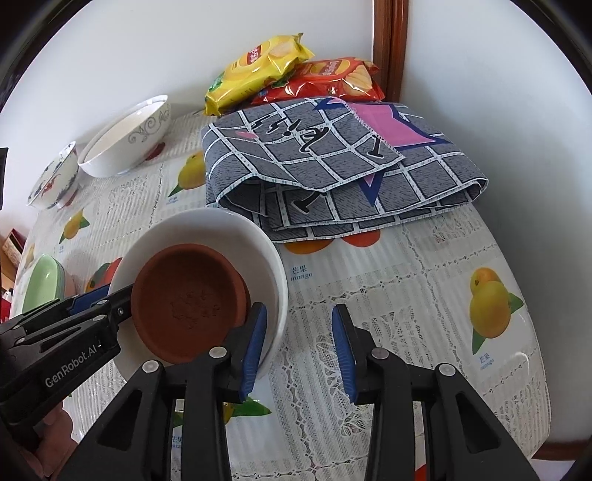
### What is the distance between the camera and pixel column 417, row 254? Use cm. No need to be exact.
17

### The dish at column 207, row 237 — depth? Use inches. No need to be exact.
6

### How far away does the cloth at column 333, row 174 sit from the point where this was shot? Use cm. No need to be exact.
18

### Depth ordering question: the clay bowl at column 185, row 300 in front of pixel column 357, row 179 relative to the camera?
Yes

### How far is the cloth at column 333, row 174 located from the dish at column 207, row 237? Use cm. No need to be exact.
11

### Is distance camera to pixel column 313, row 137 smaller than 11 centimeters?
No

